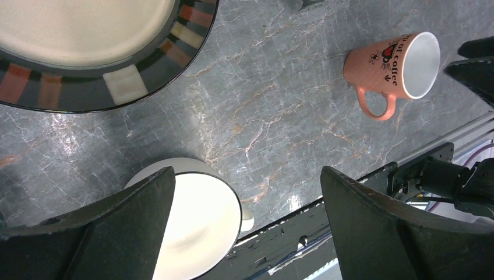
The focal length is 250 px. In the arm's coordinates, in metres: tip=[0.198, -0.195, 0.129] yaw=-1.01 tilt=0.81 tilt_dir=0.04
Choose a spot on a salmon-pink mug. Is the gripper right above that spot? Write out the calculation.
Salmon-pink mug: pixel (391, 67)
Where the gripper would land: (192, 138)
Offset right in the picture ≈ 0.194 m
Offset up in the picture ≈ 0.070 m
Picture right, in the arm's axes = (cos(yaw), sin(yaw)) = (cos(-1.01), sin(-1.01)) = (0.532, -0.847)
Picture up, in the arm's axes = (-sin(yaw), cos(yaw)) = (0.847, 0.532)
Move = offset right × picture right + offset up × picture up = 0.194 × (0.532, -0.847) + 0.070 × (0.847, 0.532) = (0.162, -0.127) m
Target = tip + move = (0.198, -0.195) + (0.162, -0.127) = (0.360, -0.322) m
Distance to move = √(0.162² + (-0.127)²) = 0.206 m
Lined up (within 0.02 m)? 0.206 ≥ 0.02, so no
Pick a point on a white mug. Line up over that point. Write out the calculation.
White mug: pixel (208, 219)
Where the gripper would land: (192, 138)
Offset right in the picture ≈ 0.002 m
Offset up in the picture ≈ -0.072 m
Picture right, in the arm's axes = (cos(yaw), sin(yaw)) = (cos(-1.01), sin(-1.01)) = (0.532, -0.847)
Picture up, in the arm's axes = (-sin(yaw), cos(yaw)) = (0.847, 0.532)
Move = offset right × picture right + offset up × picture up = 0.002 × (0.532, -0.847) + (-0.072) × (0.847, 0.532) = (-0.060, -0.040) m
Target = tip + move = (0.198, -0.195) + (-0.060, -0.040) = (0.138, -0.235) m
Distance to move = √((-0.060)² + (-0.040)²) = 0.072 m
Lined up already (within 0.02 m)? 0.072 ≥ 0.02, so no
